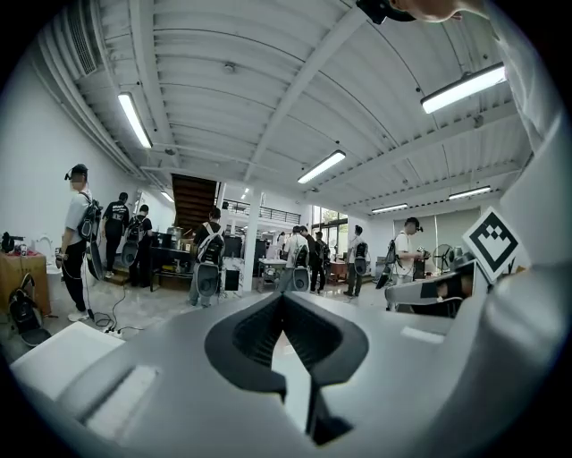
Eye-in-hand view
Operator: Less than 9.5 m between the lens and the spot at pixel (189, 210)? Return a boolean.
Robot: true
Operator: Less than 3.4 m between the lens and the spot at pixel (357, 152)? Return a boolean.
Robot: true
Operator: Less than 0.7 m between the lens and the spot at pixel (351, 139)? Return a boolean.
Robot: false
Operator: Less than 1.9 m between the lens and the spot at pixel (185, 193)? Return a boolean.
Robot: false
